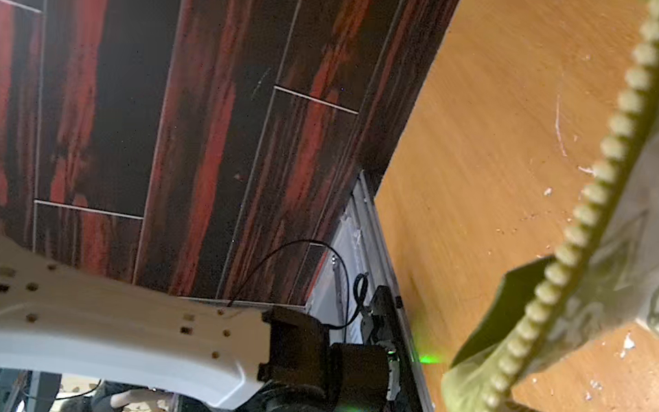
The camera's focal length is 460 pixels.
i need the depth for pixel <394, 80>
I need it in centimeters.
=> It's about 63.9 cm away.
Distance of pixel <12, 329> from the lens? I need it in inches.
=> It's roughly 13.1 in from the lens.
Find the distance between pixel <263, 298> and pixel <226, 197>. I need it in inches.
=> Looks like 8.0 in.
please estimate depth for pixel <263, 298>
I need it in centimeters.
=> 84.5 cm, roughly.
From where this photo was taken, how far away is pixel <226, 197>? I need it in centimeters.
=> Roughly 72.4 cm from the viewpoint.
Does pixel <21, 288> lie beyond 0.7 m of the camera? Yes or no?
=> no
